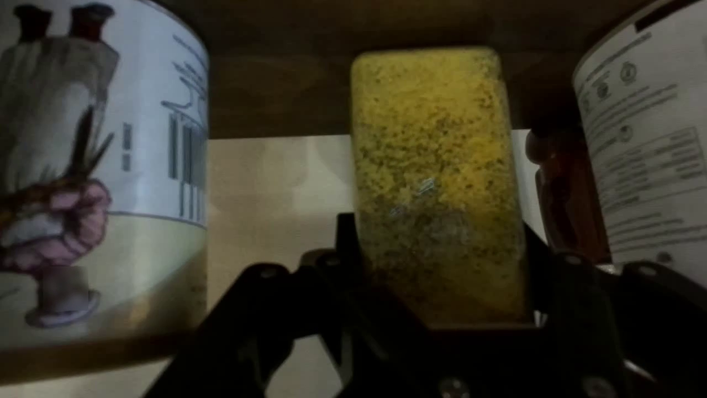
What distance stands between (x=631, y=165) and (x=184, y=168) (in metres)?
0.153

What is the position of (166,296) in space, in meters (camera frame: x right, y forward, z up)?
(-0.048, 0.103, -0.025)

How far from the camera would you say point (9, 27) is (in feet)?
0.332

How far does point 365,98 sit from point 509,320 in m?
0.087

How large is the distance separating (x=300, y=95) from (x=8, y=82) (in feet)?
0.360

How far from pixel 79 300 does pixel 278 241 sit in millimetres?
241

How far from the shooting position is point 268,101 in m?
0.192

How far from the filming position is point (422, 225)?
0.432 ft

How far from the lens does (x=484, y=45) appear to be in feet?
0.522

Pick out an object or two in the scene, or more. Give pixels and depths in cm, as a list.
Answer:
- white container [654,166]: 13.9 cm
- spice bottle [571,195]: 21.7 cm
- can [146,149]: 10.8 cm

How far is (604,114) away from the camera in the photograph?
0.519 feet

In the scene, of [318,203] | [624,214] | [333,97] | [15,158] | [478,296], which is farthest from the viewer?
[318,203]

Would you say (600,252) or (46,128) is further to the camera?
(600,252)

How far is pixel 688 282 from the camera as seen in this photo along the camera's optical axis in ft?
0.362

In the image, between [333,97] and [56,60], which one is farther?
[333,97]

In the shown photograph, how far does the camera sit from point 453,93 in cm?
14.0

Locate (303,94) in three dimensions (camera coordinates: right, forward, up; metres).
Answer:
(-0.024, 0.188, 0.049)

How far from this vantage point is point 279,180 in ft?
1.119
